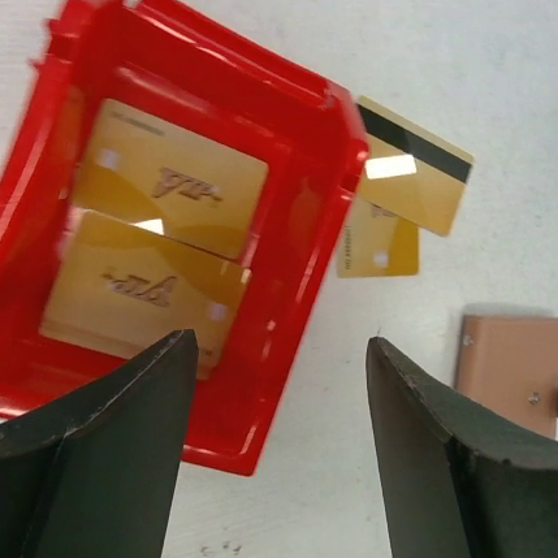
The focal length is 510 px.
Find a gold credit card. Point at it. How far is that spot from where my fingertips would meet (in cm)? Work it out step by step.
Where the fingertips would meet: at (279, 347), depth ≈ 14.9 cm
Gold credit card: at (130, 285), depth ≈ 24.5 cm
Ahead = object depth - fingertip depth = 24.5 - 14.9 = 9.6 cm
Right of the fingertips ≈ -7.4 cm
Down from the fingertips ≈ -1.8 cm
Straight-line distance = sqrt(ahead^2 + right^2 + down^2) = sqrt(9.6^2 + (-7.4)^2 + (-1.8)^2) = 12.3 cm
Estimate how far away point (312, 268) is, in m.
0.201
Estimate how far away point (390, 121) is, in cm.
29.5
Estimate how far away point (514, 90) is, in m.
0.322
